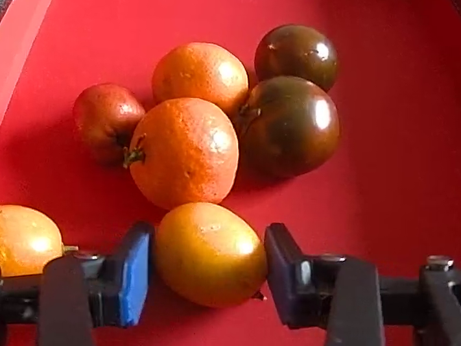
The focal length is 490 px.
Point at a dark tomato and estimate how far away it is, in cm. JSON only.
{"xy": [292, 49], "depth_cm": 20.5}
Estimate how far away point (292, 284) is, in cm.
10.3
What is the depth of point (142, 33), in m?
0.252
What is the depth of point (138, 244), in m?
0.118
